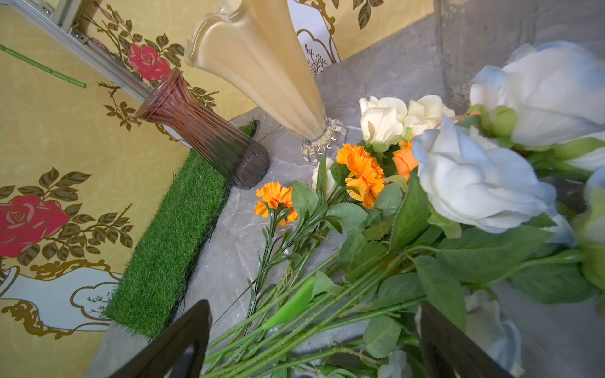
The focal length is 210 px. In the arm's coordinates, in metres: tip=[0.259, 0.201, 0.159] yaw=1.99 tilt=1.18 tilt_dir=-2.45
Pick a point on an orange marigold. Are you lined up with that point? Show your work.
Orange marigold: at (366, 176)
Where the gripper would land if lowered vertically: (392, 335)
Offset right in the picture ≈ 0.011 m (measured in the arm's xy plane; from this camera angle, the point appears left of the landing spot)
Offset up in the picture ≈ 0.140 m
Picture right, in the arm's axes = (cos(yaw), sin(yaw)) = (cos(1.99), sin(1.99)) = (-0.407, 0.913)
Picture up, in the arm's axes = (-sin(yaw), cos(yaw)) = (-0.913, -0.407)
Move = offset right * picture right + offset up * picture up = 0.011 * (-0.407, 0.913) + 0.140 * (-0.913, -0.407) = (-0.132, -0.047) m
Goal = tip + move = (0.259, 0.201) + (-0.132, -0.047) = (0.127, 0.154) m
Length of the move = sqrt((-0.132)^2 + (-0.047)^2) = 0.140 m
Lined up (within 0.02 m)? 0.140 >= 0.02, so no
